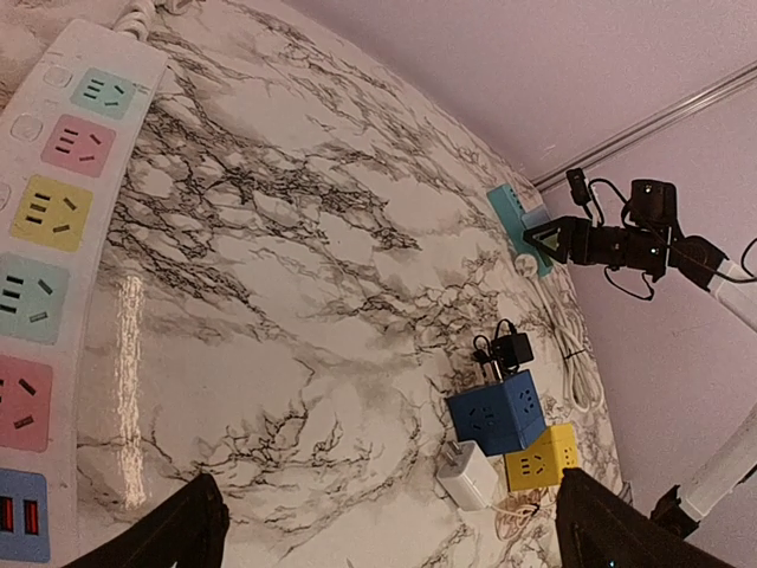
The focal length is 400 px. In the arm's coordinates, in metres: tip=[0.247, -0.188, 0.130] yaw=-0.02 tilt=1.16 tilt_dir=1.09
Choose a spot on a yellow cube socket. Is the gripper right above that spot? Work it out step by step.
Yellow cube socket: pixel (53, 210)
Where the gripper would land: (210, 492)
Gap right in the image ≈ -0.113 m
Gap up in the image ≈ 0.099 m
Image right, in the arm's axes = (cos(yaw), sin(yaw)) = (cos(-0.02), sin(-0.02)) = (1.000, -0.020)
Image up, in the arm's axes = (-sin(yaw), cos(yaw)) = (0.020, 1.000)
Move = gap right * image right + gap up * image up = -0.113 * (1.000, -0.020) + 0.099 * (0.020, 1.000) = (-0.111, 0.101) m
New position = tip + move = (0.247, -0.188) + (-0.111, 0.101) = (0.136, -0.087) m
Length of the move = sqrt((-0.111)^2 + 0.101^2) = 0.150 m
Lined up (within 0.02 m)? 0.150 >= 0.02, so no
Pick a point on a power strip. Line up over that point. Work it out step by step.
Power strip: pixel (72, 121)
Where the gripper would land: (210, 492)
Gap right in the image ≈ -0.131 m
Gap up in the image ≈ 0.151 m
Image right, in the arm's axes = (cos(yaw), sin(yaw)) = (cos(-0.02), sin(-0.02)) = (1.000, -0.020)
Image up, in the arm's axes = (-sin(yaw), cos(yaw)) = (0.020, 1.000)
Move = gap right * image right + gap up * image up = -0.131 * (1.000, -0.020) + 0.151 * (0.020, 1.000) = (-0.128, 0.154) m
New position = tip + move = (0.247, -0.188) + (-0.128, 0.154) = (0.119, -0.034) m
Length of the move = sqrt((-0.128)^2 + 0.154^2) = 0.200 m
Lined up to begin with (within 0.02 m)? 0.200 >= 0.02, so no
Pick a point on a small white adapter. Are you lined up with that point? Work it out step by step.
Small white adapter: pixel (468, 478)
Where the gripper would land: (210, 492)
Gap right in the image ≈ 0.184 m
Gap up in the image ≈ 0.018 m
Image right, in the arm's axes = (cos(yaw), sin(yaw)) = (cos(-0.02), sin(-0.02)) = (1.000, -0.020)
Image up, in the arm's axes = (-sin(yaw), cos(yaw)) = (0.020, 1.000)
Move = gap right * image right + gap up * image up = 0.184 * (1.000, -0.020) + 0.018 * (0.020, 1.000) = (0.184, 0.014) m
New position = tip + move = (0.247, -0.188) + (0.184, 0.014) = (0.431, -0.174) m
Length of the move = sqrt(0.184^2 + 0.014^2) = 0.185 m
Lined up (within 0.02 m)? 0.185 >= 0.02, so no
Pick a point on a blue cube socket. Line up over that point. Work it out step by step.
Blue cube socket: pixel (500, 414)
Where the gripper would land: (210, 492)
Gap right in the image ≈ 0.206 m
Gap up in the image ≈ 0.066 m
Image right, in the arm's axes = (cos(yaw), sin(yaw)) = (cos(-0.02), sin(-0.02)) = (1.000, -0.020)
Image up, in the arm's axes = (-sin(yaw), cos(yaw)) = (0.020, 1.000)
Move = gap right * image right + gap up * image up = 0.206 * (1.000, -0.020) + 0.066 * (0.020, 1.000) = (0.207, 0.062) m
New position = tip + move = (0.247, -0.188) + (0.207, 0.062) = (0.454, -0.126) m
Length of the move = sqrt(0.207^2 + 0.062^2) = 0.216 m
Lined up to begin with (within 0.02 m)? 0.216 >= 0.02, so no
